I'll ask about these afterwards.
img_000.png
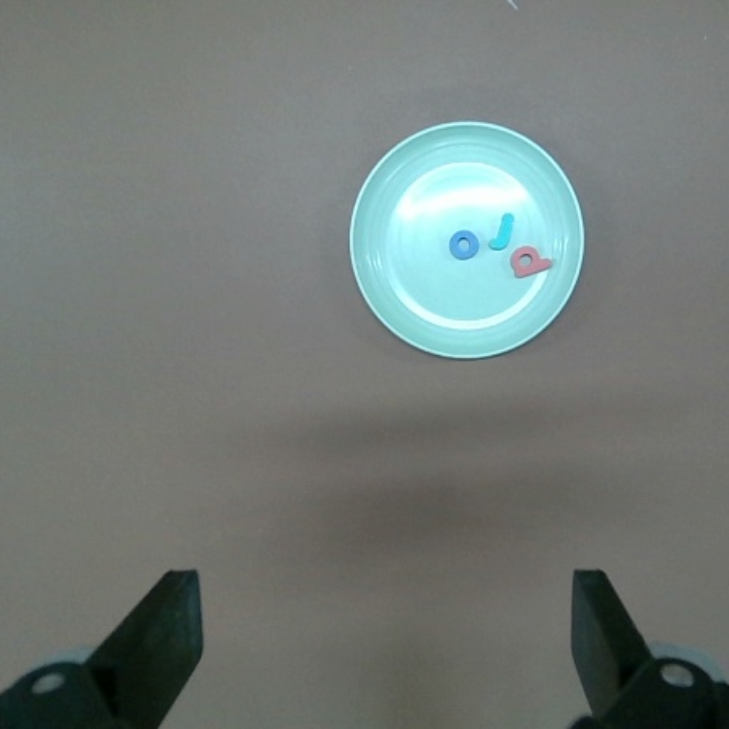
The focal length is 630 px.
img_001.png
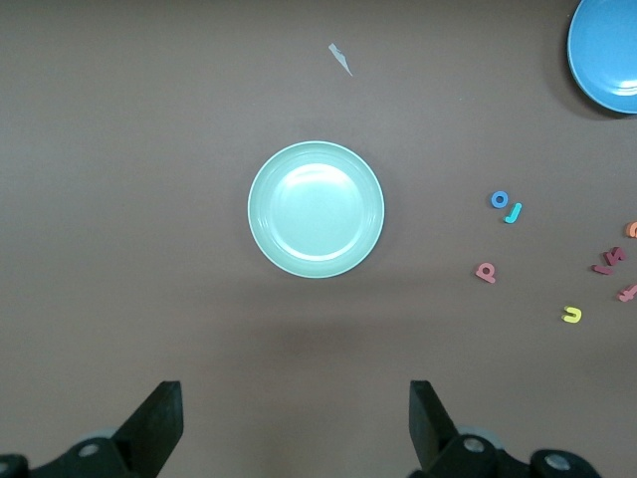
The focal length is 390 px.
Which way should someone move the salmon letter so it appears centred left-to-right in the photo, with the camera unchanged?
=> Left.
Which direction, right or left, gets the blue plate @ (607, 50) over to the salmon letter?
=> Left.
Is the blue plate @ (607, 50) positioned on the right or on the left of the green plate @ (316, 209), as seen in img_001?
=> Right.
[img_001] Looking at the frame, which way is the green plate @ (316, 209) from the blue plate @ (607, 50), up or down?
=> Down.
